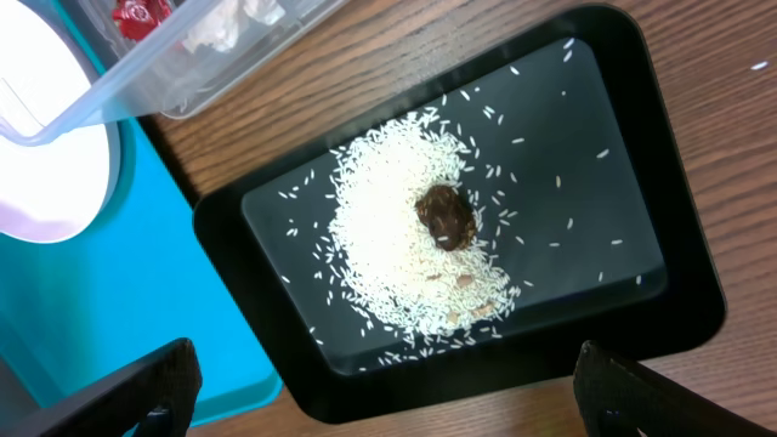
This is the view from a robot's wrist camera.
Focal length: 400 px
Prompt: How far apart are the jaw tips and the black tray at (653, 317)? Report lengths in cm. Round it.
Response: 22

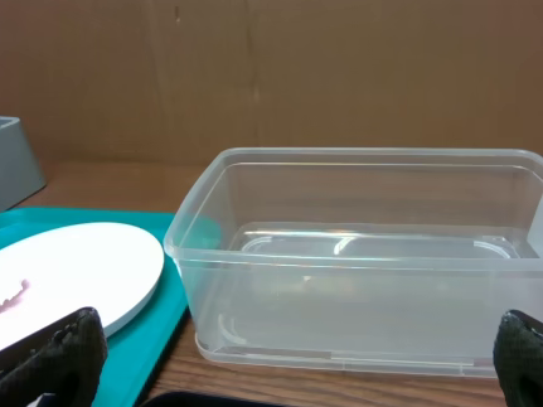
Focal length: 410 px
Prompt: How far apart are the jaw tips and the teal tray at (137, 344)? Report lengths in cm. Round it.
Response: 28

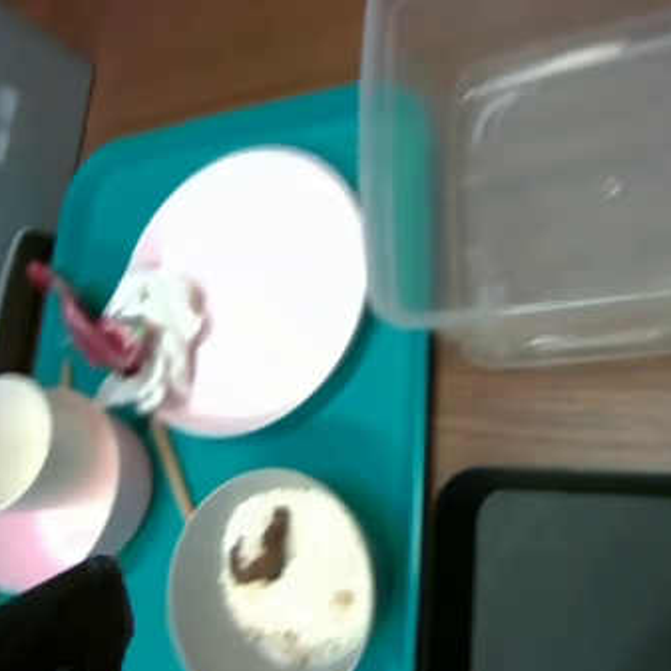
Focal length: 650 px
Prompt: How far apart are the jaw tips and the white cup at (22, 445)? Report lengths in cm. Round it.
Response: 35

